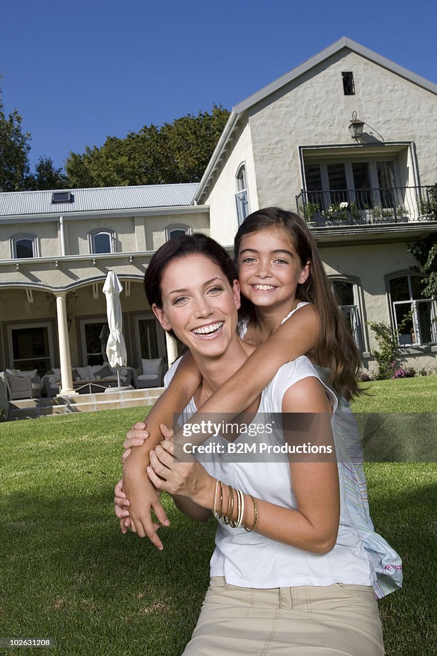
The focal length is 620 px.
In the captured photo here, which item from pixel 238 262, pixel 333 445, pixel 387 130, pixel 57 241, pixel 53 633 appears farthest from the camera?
pixel 57 241

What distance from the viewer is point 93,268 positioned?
1716 centimetres

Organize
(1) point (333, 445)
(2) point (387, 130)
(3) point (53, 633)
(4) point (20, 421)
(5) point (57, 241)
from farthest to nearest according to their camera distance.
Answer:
(5) point (57, 241), (2) point (387, 130), (4) point (20, 421), (3) point (53, 633), (1) point (333, 445)

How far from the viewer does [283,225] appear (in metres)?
2.22

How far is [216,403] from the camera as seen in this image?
1.62m

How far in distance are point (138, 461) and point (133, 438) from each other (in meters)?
0.09

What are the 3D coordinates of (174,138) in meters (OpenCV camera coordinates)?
(-2.40, -10.28, 33.72)

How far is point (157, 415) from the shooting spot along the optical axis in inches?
72.6

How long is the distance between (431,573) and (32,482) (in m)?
4.36

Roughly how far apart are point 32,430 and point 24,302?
11177 mm

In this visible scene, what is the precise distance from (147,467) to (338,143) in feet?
57.9

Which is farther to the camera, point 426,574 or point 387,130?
point 387,130

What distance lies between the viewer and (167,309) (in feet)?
6.17

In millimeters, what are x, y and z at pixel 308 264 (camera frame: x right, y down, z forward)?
(326, -232, 2256)

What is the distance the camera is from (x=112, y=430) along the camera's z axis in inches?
374

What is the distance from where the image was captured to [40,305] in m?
20.9

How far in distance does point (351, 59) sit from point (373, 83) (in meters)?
0.96

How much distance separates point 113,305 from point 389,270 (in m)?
8.35

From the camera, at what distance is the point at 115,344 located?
47.6 feet

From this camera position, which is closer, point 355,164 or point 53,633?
point 53,633

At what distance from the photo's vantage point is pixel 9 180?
120ft

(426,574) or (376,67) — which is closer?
(426,574)

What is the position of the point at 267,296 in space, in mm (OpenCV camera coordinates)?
(176, -111, 2217)
